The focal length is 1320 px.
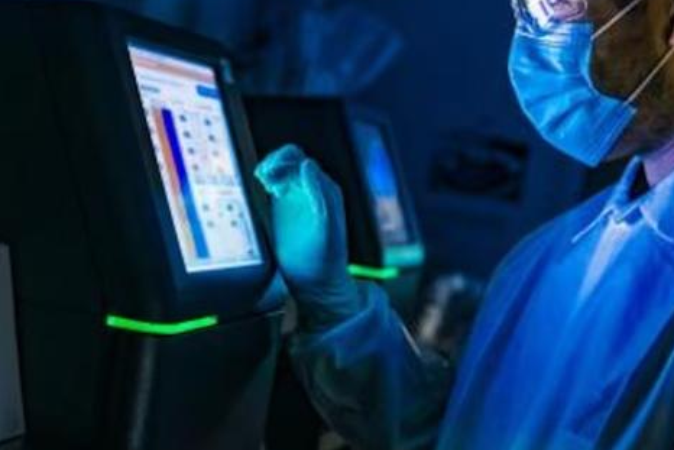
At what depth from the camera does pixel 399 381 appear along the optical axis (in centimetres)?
140

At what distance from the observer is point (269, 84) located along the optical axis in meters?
2.87

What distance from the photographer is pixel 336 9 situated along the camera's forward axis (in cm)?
306

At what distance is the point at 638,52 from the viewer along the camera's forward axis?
1.15 metres

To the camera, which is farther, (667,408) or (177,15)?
(177,15)

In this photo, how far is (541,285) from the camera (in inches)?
50.3

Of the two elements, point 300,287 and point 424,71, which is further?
point 424,71

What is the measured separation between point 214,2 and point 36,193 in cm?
182

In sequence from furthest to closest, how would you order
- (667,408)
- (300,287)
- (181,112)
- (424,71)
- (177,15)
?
(424,71) → (177,15) → (300,287) → (181,112) → (667,408)

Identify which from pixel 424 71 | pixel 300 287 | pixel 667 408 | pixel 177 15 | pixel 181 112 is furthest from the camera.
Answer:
pixel 424 71

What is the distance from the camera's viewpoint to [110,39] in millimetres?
1003

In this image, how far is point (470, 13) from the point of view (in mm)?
3095

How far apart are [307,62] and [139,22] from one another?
1.81 metres

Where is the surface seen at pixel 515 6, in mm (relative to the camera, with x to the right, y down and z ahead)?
(166, -203, 1231)

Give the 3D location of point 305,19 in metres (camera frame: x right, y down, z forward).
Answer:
(-0.07, -0.45, 2.90)

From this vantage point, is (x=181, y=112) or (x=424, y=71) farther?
(x=424, y=71)

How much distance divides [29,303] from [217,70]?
0.36 m

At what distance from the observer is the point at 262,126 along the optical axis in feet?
6.92

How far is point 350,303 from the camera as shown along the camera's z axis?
4.52 feet

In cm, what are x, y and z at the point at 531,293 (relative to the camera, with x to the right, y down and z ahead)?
(19, 7, 130)

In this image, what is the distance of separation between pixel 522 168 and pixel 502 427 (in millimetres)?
1943

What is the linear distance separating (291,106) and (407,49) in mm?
1050

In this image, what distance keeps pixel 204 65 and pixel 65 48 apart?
28cm
